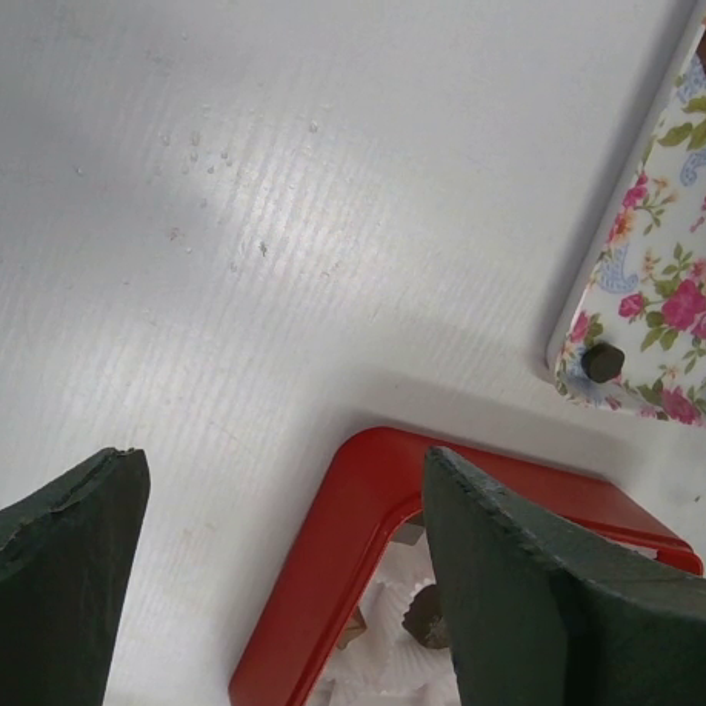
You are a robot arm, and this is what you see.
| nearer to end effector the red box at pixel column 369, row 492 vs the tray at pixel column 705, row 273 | the red box |
